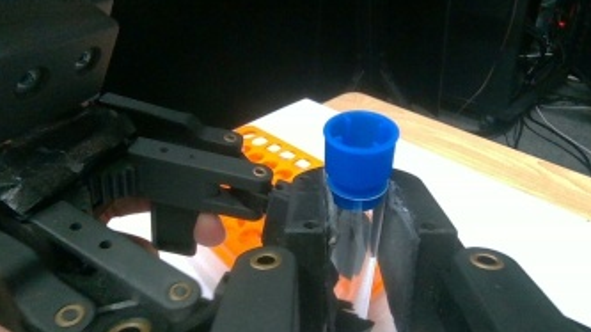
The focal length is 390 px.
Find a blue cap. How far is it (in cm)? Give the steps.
Location: (361, 132)
Edge pixels: (361, 110), (361, 208)
Apparent size = 208 − 110 = 98 px
Actual size ≈ 1.9 cm
Depth = focal length × actual size / apparent size = 390 × 1.9 / 98 = 7.6 cm
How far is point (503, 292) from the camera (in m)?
0.061
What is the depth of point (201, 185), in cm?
12.9
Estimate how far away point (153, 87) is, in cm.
105.1
